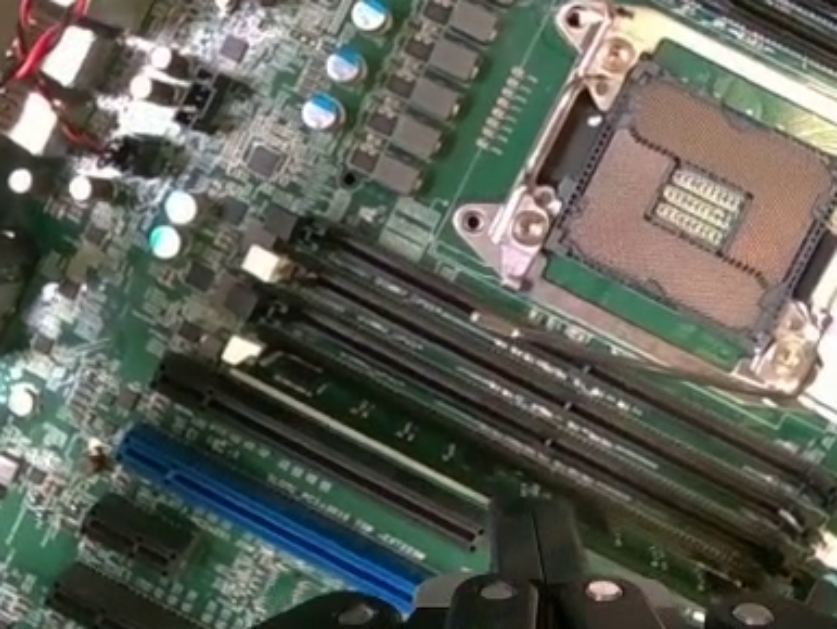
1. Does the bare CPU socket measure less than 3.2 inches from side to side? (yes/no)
yes
